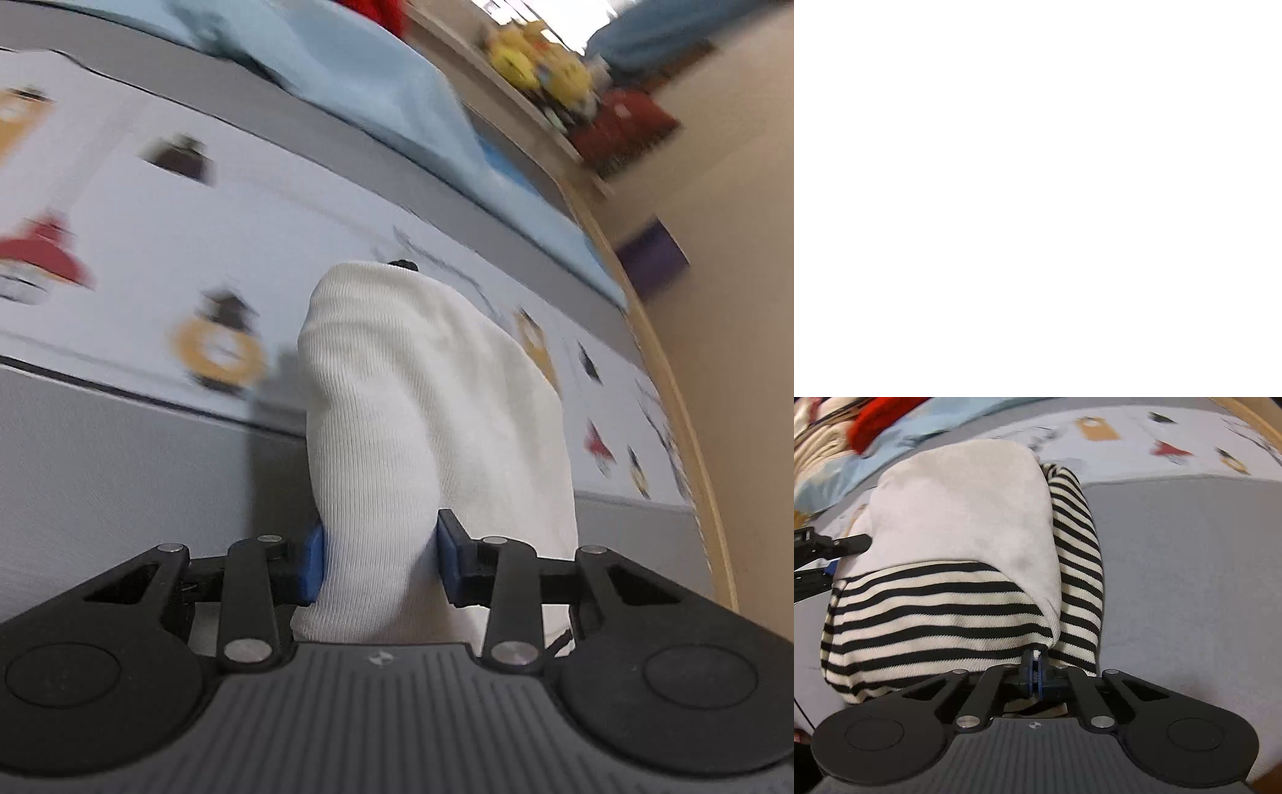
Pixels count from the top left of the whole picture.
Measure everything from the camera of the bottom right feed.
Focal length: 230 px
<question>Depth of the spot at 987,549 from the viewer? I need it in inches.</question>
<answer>Around 6.5 inches.</answer>
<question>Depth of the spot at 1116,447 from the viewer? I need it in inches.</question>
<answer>Around 11.5 inches.</answer>
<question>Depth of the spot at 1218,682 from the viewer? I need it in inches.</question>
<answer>Around 5.7 inches.</answer>
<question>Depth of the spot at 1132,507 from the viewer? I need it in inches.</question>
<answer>Around 9.3 inches.</answer>
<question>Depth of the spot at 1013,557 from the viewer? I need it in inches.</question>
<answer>Around 6.4 inches.</answer>
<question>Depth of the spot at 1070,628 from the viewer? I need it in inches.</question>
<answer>Around 6.3 inches.</answer>
